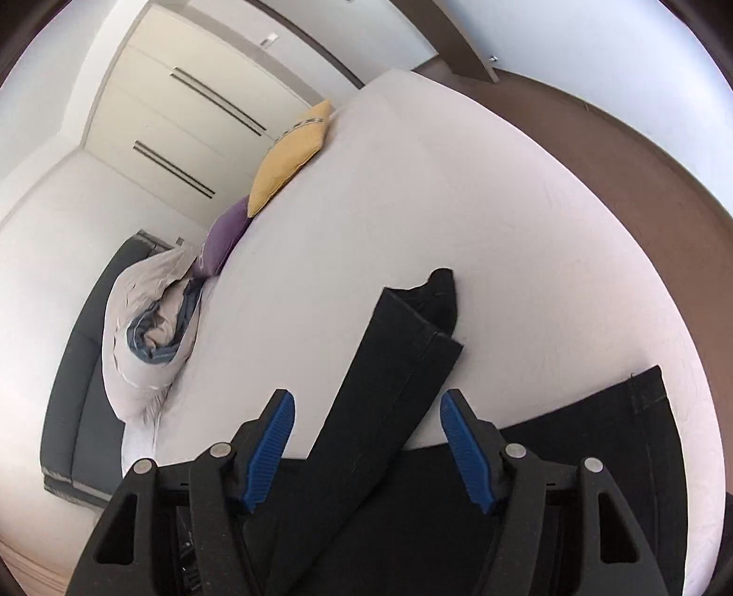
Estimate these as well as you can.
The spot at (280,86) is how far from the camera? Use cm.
~153.5 centimeters
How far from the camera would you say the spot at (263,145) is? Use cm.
~181.5 centimeters
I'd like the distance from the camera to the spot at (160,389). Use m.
~0.776 meters
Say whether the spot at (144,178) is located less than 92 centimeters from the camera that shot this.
no
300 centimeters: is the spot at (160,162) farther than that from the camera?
no
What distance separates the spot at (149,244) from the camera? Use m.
~1.570 meters
